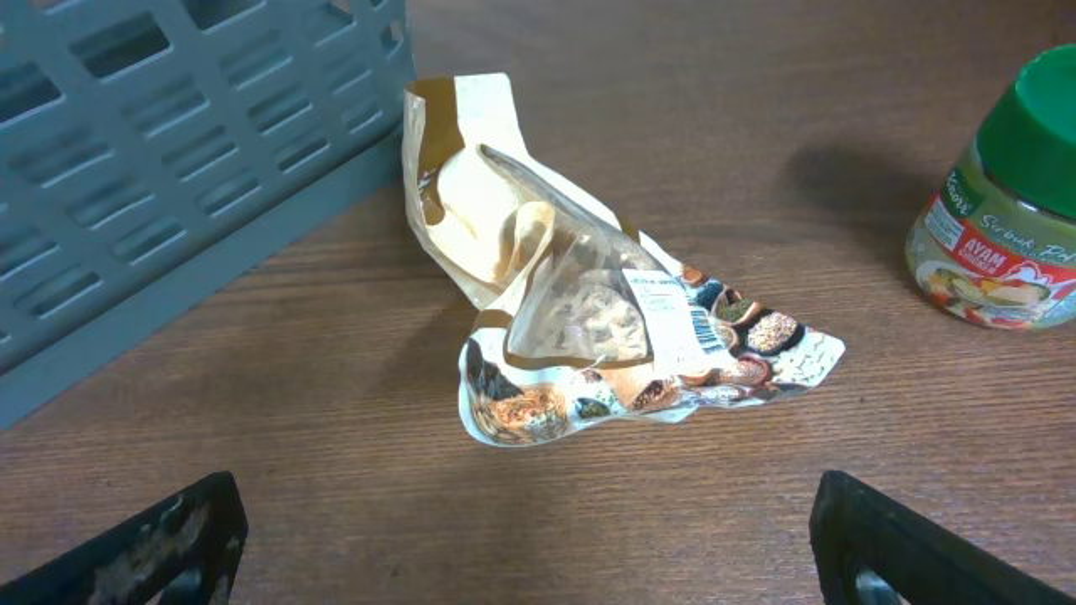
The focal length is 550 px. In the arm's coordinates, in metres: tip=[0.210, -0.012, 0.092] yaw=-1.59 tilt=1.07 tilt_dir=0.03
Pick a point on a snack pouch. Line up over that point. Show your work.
Snack pouch: at (614, 336)
Going straight down, the gripper lands at: (563, 595)
Gap right in the image ≈ 0.020 m
Gap up in the image ≈ 0.065 m
Image right, in the arm's axes = (cos(yaw), sin(yaw)) = (cos(-1.59), sin(-1.59)) = (-0.019, -1.000)
Image up, in the arm's axes = (-sin(yaw), cos(yaw)) = (1.000, -0.019)
Move = gap right * image right + gap up * image up = 0.020 * (-0.019, -1.000) + 0.065 * (1.000, -0.019) = (0.065, -0.021) m
Target = tip + move = (0.210, -0.012) + (0.065, -0.021) = (0.275, -0.033) m
Length of the move = sqrt(0.065^2 + (-0.021)^2) = 0.068 m
Lined up before moving (within 0.02 m)? 0.068 >= 0.02, so no
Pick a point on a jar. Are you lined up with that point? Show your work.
Jar: at (992, 237)
Going straight down, the gripper lands at: (563, 595)
Gap right in the image ≈ 0.157 m
Gap up in the image ≈ 0.104 m
Image right, in the arm's axes = (cos(yaw), sin(yaw)) = (cos(-1.59), sin(-1.59)) = (-0.019, -1.000)
Image up, in the arm's axes = (-sin(yaw), cos(yaw)) = (1.000, -0.019)
Move = gap right * image right + gap up * image up = 0.157 * (-0.019, -1.000) + 0.104 * (1.000, -0.019) = (0.101, -0.159) m
Target = tip + move = (0.210, -0.012) + (0.101, -0.159) = (0.311, -0.171) m
Length of the move = sqrt(0.101^2 + (-0.159)^2) = 0.188 m
Lined up (within 0.02 m)? 0.188 >= 0.02, so no
